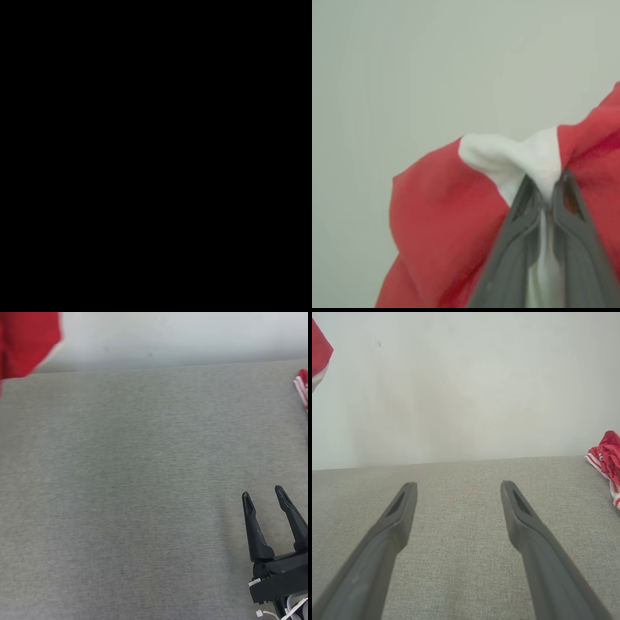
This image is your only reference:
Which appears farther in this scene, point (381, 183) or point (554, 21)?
point (381, 183)

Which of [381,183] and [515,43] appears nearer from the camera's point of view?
[515,43]

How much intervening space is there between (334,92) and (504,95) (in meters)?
0.20

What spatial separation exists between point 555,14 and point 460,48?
128mm

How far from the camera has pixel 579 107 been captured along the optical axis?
15.16 inches

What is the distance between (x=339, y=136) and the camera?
39.7 centimetres

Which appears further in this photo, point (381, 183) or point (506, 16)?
point (381, 183)

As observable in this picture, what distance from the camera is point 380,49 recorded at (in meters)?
0.38

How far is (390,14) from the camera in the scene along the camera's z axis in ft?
1.20

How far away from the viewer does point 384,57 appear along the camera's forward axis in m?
0.38

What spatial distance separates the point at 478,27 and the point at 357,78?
15.4cm

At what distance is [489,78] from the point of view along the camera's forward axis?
0.38 meters

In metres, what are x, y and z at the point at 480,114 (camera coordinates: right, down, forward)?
(0.020, -0.051, 0.389)

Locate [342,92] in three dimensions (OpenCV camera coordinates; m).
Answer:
(-0.139, -0.070, 0.386)

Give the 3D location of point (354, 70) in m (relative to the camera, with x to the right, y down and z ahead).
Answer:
(-0.125, -0.096, 0.380)

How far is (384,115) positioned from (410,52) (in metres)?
0.08

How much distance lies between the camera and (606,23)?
361 millimetres

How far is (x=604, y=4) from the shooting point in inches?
14.00

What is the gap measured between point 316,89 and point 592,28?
34.4 cm

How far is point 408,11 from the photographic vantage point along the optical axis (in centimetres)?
36.5

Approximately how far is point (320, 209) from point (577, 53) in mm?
387
